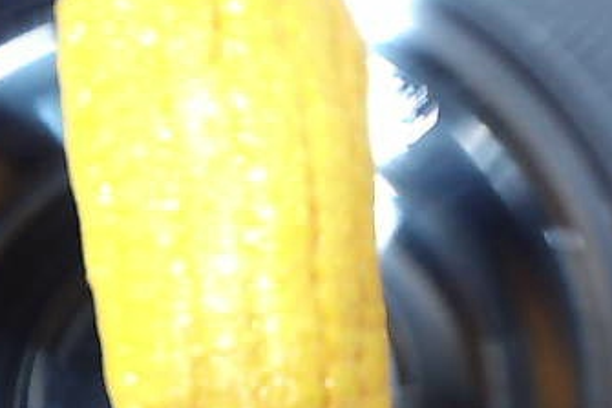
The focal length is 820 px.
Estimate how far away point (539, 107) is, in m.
0.245
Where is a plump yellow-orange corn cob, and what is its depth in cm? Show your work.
Position in the image: (212, 52)
Opposite edges: (104, 348), (385, 326)
Apparent size = sqrt((385 - 104)**2 + (348 - 326)**2) = 282 px
Physical size ~ 3.5 cm
Distance = focal length * physical size / apparent size = 820 * 3.5 / 282 = 10.2 cm
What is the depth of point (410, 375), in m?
0.248
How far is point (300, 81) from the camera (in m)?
0.098
